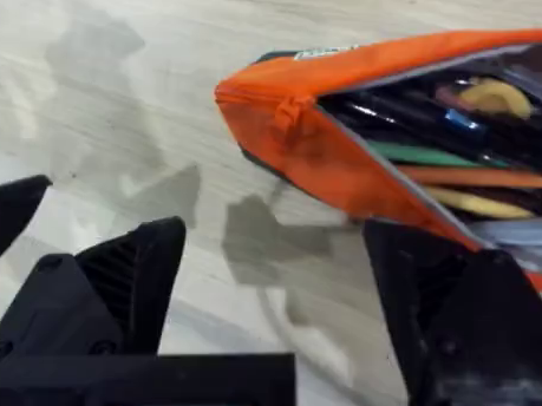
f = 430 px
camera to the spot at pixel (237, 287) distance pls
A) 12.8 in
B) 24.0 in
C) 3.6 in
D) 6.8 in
A
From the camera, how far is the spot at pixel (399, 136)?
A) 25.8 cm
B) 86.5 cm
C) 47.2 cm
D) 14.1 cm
A
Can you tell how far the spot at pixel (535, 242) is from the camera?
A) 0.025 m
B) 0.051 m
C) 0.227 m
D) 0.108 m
C
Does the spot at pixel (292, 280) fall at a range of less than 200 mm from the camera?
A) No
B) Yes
A
